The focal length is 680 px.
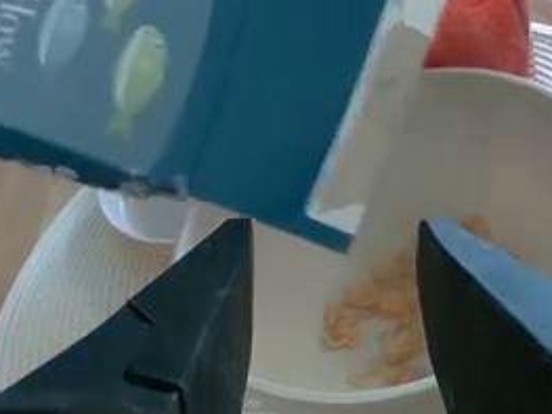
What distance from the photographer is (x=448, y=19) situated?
0.273 m

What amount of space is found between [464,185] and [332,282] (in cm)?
6.8

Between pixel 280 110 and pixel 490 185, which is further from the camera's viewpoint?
pixel 490 185

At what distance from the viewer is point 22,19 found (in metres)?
0.172

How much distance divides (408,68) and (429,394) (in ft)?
0.276

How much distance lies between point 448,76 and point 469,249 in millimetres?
175

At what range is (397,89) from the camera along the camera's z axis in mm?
146

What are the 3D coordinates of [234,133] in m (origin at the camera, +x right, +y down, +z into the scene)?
(-0.009, -0.017, 0.154)

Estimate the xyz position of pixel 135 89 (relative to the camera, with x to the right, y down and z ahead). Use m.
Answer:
(-0.034, -0.029, 0.165)

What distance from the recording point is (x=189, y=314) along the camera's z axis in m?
0.075

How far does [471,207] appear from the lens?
27.2 centimetres

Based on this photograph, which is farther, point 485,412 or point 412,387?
point 412,387

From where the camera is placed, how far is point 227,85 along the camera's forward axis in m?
0.156

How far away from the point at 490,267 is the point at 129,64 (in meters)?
0.109

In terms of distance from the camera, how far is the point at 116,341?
6.9cm

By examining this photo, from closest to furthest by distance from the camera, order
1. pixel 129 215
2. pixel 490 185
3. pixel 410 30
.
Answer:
pixel 410 30, pixel 490 185, pixel 129 215

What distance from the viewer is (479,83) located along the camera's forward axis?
0.817 feet

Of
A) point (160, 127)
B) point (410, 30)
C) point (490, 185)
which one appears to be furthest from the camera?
point (490, 185)

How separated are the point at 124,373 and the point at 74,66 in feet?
0.402

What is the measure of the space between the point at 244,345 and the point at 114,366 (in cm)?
3.2

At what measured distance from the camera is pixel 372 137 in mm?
147

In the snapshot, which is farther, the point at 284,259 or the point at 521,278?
the point at 284,259

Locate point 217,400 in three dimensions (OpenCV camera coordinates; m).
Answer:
(-0.006, 0.021, 0.078)
